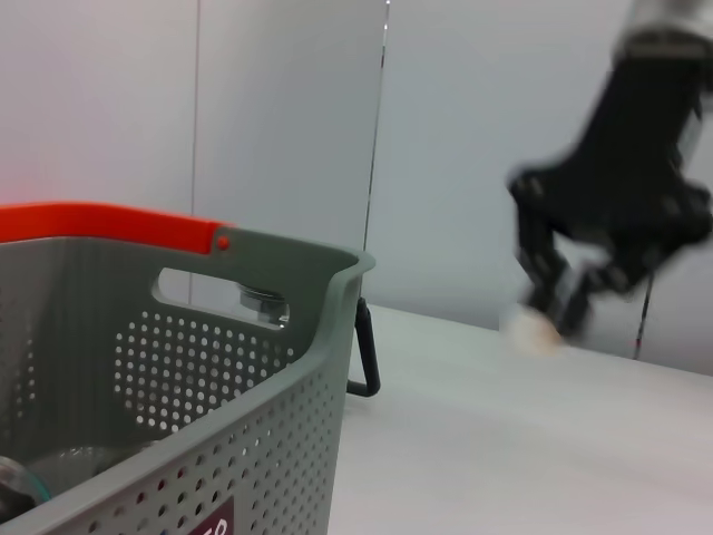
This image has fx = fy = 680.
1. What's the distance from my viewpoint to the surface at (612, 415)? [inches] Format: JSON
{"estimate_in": 27.1}
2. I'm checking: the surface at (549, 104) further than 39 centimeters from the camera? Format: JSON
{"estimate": true}
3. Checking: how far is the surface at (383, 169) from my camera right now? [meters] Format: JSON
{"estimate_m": 0.978}
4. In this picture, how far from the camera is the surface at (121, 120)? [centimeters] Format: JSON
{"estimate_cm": 53.9}
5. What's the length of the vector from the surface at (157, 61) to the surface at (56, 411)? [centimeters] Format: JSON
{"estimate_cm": 28.8}
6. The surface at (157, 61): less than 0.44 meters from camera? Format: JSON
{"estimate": false}
